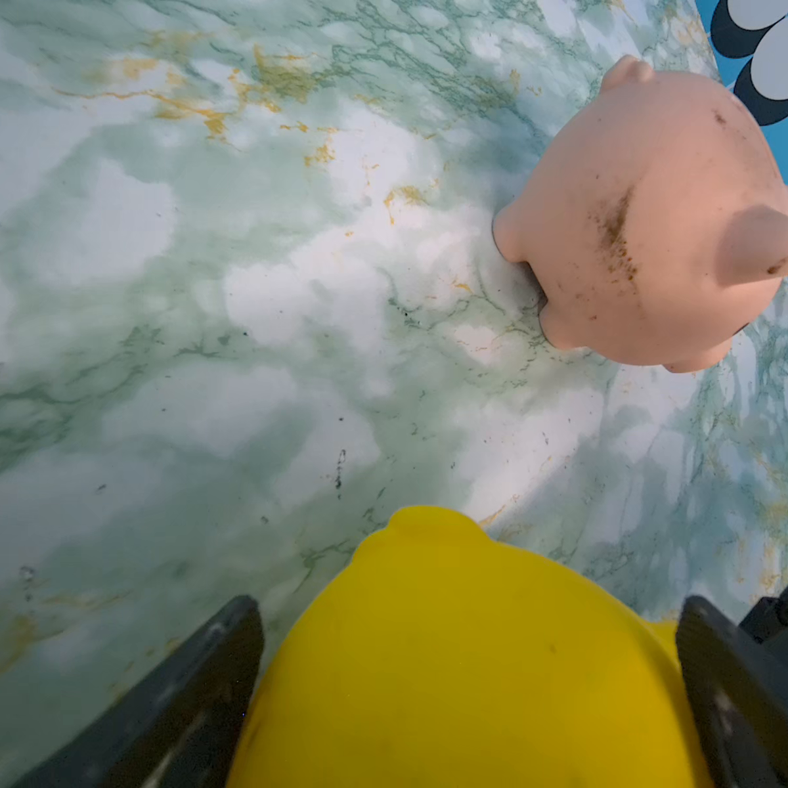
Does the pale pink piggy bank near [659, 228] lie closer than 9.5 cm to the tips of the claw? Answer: No.
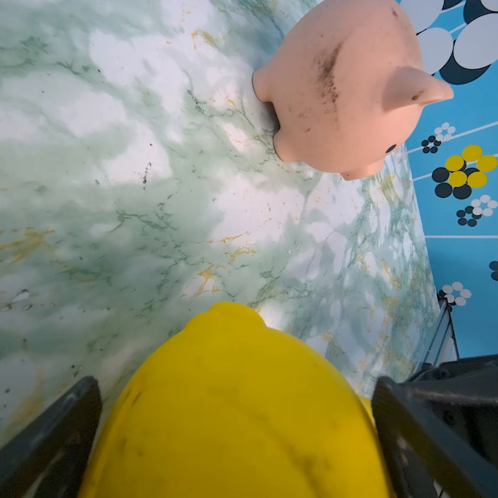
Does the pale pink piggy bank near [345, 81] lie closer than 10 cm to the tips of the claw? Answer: No.
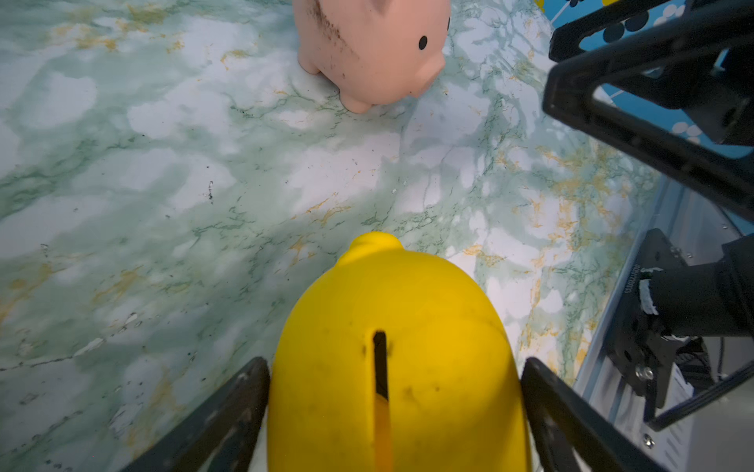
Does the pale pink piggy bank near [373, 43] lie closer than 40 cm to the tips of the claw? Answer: Yes.
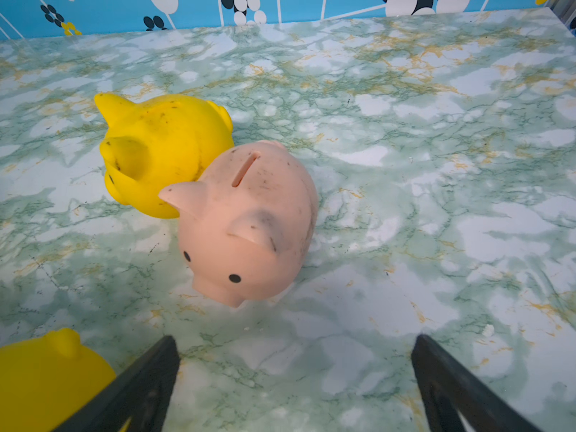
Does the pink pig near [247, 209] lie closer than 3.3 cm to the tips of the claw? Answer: No.
